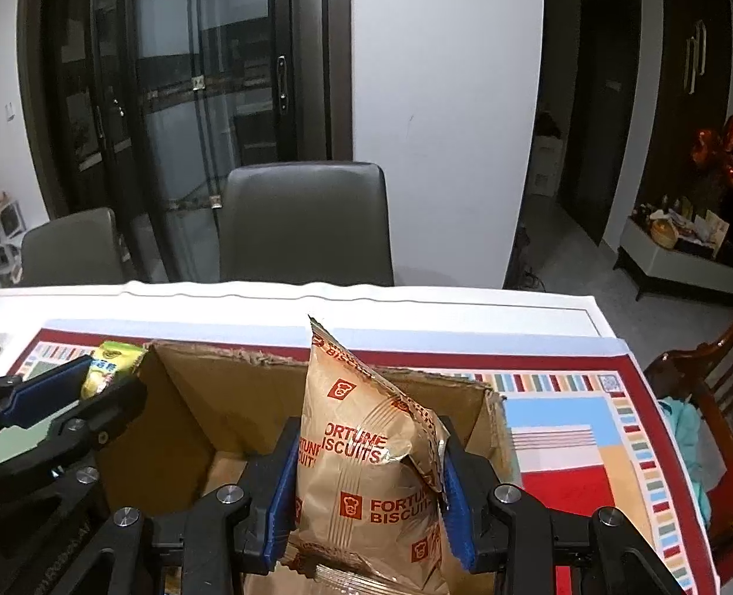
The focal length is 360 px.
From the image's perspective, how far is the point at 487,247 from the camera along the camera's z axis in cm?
130.2

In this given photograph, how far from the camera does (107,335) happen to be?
462 mm

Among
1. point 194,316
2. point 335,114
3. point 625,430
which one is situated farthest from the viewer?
point 335,114

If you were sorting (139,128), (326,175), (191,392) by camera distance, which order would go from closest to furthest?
(191,392)
(326,175)
(139,128)

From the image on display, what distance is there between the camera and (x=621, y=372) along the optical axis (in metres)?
0.393

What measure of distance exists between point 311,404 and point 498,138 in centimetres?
120.6

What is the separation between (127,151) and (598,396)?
1.828m

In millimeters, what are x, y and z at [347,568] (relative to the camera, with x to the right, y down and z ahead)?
(-5, 72, 77)

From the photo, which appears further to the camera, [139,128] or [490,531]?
[139,128]

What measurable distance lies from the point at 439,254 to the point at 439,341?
92.8cm

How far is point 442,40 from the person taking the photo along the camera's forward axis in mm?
889

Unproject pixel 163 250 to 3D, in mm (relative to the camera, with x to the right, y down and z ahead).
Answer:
(-945, -235, 1500)

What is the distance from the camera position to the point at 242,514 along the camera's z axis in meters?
0.066

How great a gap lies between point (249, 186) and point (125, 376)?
71.3 centimetres

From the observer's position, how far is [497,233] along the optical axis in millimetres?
1267

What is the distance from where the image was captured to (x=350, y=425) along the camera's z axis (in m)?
0.083

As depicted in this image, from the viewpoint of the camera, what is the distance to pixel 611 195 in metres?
2.126

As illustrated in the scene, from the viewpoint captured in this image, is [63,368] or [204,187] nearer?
[63,368]

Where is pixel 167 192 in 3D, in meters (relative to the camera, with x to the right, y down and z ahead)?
(-0.877, -0.480, 1.388)

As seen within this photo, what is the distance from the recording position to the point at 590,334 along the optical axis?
0.460 metres

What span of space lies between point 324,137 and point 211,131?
0.457 meters

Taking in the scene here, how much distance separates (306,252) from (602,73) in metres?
2.882

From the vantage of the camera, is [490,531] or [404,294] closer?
[490,531]
